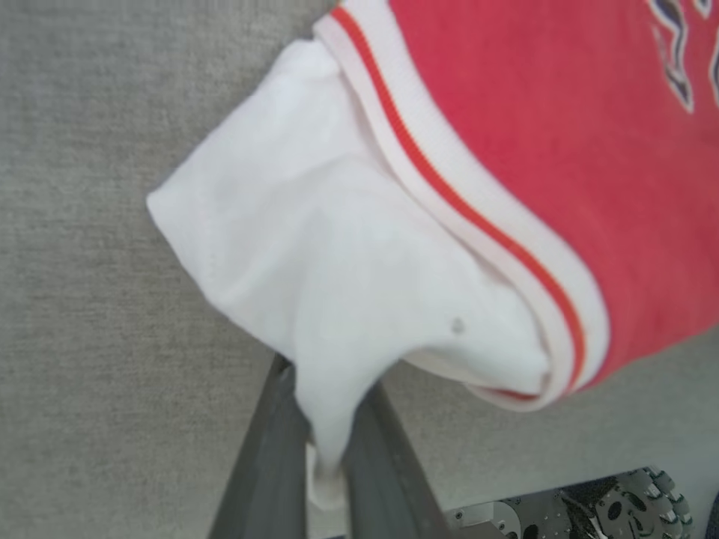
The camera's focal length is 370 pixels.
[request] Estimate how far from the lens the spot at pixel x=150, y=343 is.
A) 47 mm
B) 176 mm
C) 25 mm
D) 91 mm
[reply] D
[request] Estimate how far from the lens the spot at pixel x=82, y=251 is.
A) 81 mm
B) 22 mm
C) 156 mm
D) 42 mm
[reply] A
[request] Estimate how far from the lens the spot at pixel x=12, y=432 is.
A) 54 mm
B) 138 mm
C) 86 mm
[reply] C
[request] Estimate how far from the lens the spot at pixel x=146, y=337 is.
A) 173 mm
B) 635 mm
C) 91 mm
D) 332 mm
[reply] C
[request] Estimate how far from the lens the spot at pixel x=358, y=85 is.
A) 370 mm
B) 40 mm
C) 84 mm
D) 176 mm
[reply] C
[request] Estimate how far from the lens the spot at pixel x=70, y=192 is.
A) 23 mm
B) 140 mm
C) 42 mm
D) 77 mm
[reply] D
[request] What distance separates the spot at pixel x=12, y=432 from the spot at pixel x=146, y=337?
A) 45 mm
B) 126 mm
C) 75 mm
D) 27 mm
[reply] A
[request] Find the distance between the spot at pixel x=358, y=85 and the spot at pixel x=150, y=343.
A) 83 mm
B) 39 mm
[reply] A
